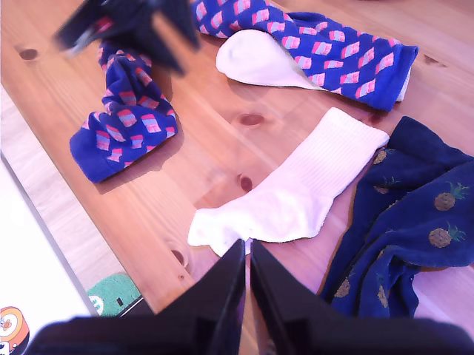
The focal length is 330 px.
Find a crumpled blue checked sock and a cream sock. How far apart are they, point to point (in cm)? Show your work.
Crumpled blue checked sock: at (121, 123), depth ≈ 35.2 cm
Cream sock: at (255, 62), depth ≈ 39.2 cm
Difference across the image ≈ 16.1 cm
Depth difference = 39.2 - 35.2 = 4.0 cm
Total distance = √(difference across the image² + depth difference²) = √(16.1² + 4.0²) = 16.6 cm
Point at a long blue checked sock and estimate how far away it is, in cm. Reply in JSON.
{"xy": [332, 51], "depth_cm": 38.9}
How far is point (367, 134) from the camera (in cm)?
34.1
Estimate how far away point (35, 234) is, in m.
0.329
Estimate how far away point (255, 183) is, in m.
0.343
